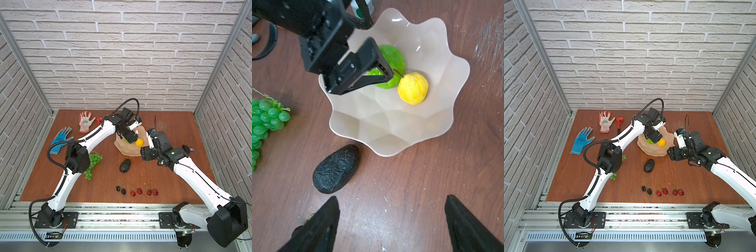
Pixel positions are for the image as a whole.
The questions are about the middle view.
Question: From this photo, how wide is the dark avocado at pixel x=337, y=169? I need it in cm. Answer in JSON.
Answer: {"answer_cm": 5.3}

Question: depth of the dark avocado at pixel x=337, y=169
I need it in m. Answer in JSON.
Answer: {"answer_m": 0.233}

